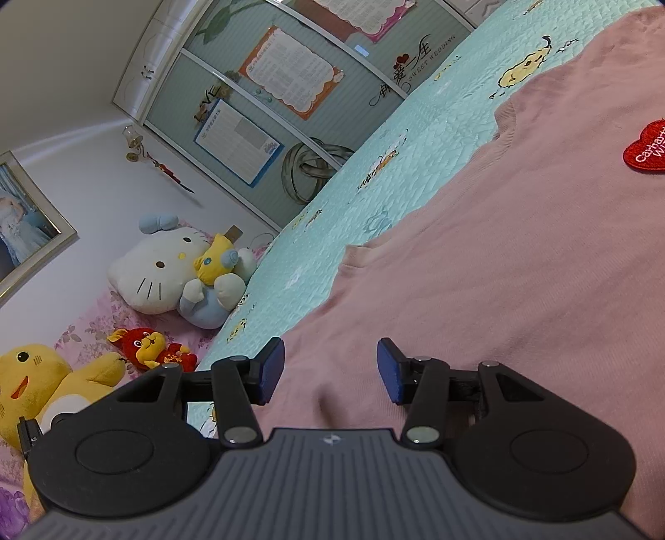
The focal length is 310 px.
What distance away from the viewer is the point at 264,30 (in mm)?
1619

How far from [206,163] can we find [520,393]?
257.5 centimetres

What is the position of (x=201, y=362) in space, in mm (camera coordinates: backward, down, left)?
(-952, 307, 450)

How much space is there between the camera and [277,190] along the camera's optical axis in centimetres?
228.5

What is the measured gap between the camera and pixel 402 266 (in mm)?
221

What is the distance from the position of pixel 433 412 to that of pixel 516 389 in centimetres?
2.5

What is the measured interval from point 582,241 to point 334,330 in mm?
188

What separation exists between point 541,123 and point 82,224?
1.894 metres

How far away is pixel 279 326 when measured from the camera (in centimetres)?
41.3

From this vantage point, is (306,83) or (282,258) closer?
(282,258)

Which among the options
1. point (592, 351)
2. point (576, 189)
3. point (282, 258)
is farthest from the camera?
point (282, 258)

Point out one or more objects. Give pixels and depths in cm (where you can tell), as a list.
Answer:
- mint-green quilt (374, 175)
- white cat plush (166, 270): 108.2 cm
- pink sweatshirt (499, 270): 13.3 cm
- yellow plush (38, 382)

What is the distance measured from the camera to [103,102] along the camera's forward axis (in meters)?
1.844

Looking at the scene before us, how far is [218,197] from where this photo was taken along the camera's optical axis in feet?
7.397

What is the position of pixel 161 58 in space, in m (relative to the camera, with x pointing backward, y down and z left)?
(-1.723, -1.688, 1.368)

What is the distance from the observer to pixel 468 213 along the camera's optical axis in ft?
0.611

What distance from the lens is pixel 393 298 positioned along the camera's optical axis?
0.204m

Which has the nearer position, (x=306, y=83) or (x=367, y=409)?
(x=367, y=409)
